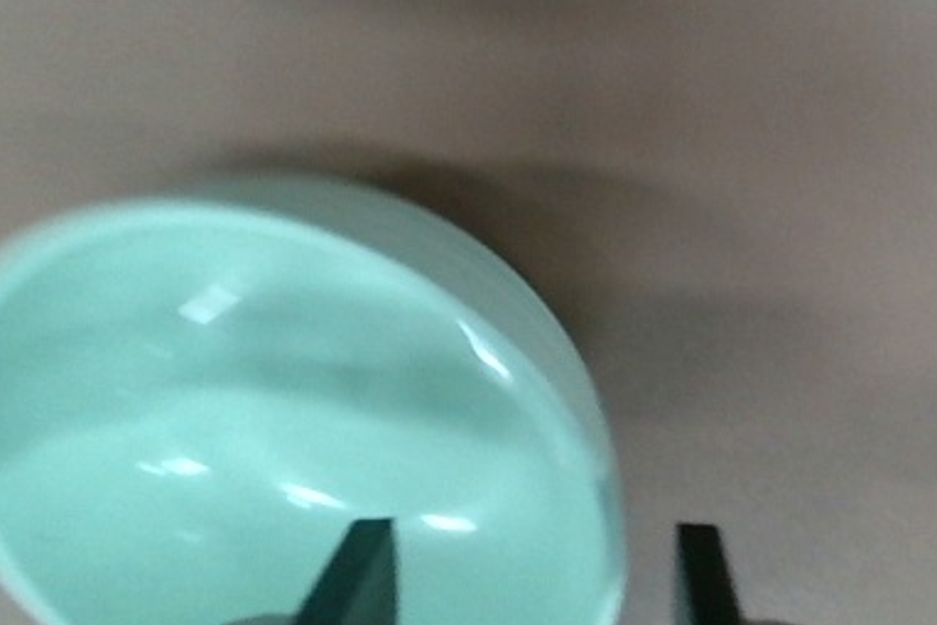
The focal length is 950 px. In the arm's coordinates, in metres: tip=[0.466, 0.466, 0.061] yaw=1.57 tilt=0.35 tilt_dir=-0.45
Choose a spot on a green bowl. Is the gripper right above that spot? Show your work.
Green bowl: at (172, 386)
Going straight down, the gripper lands at: (567, 474)
Error right in the image ≈ -0.094 m
Error up in the image ≈ 0.002 m
Image right, in the arm's axes = (cos(yaw), sin(yaw)) = (cos(1.57), sin(1.57)) = (0.001, 1.000)
Image up, in the arm's axes = (-sin(yaw), cos(yaw)) = (-1.000, 0.001)
Move = error right · image right + error up · image up = -0.094 · (0.001, 1.000) + 0.002 · (-1.000, 0.001) = (-0.002, -0.094) m
New position = tip + move = (0.466, 0.466) + (-0.002, -0.094) = (0.464, 0.372) m
Length of the move = √((-0.002)² + (-0.094)²) = 0.094 m
Lined up (within 0.02 m)? 0.094 ≥ 0.02, so no
